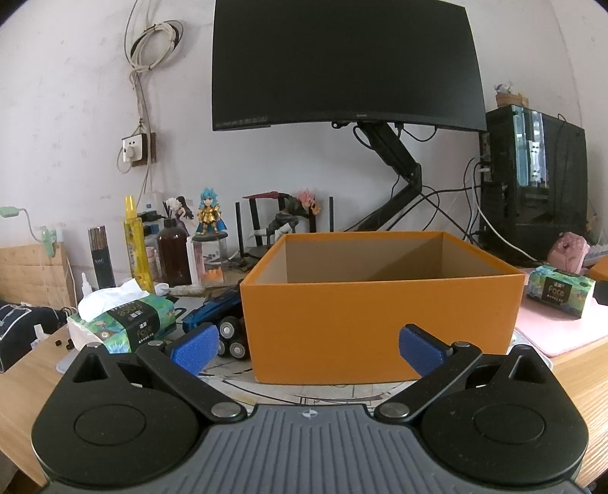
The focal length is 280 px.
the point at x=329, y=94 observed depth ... 0.479m
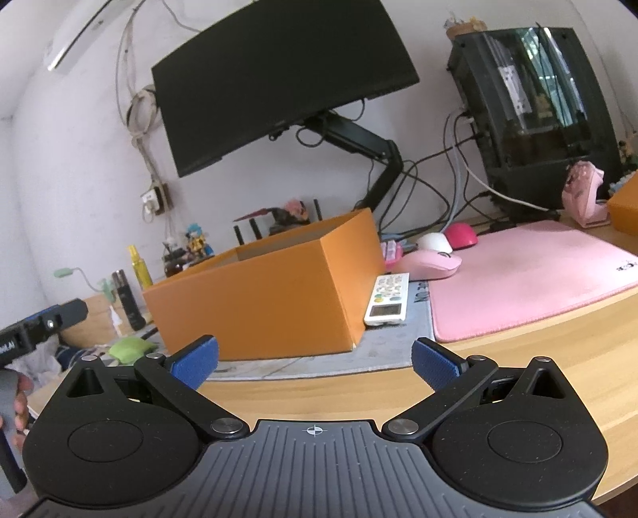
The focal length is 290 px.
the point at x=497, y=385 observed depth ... 0.074m
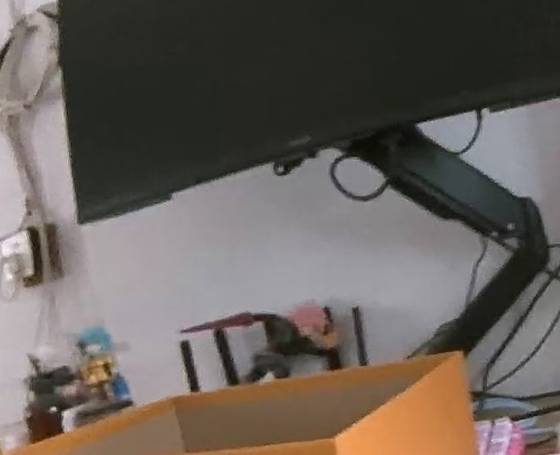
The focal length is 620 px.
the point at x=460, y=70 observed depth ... 0.566m
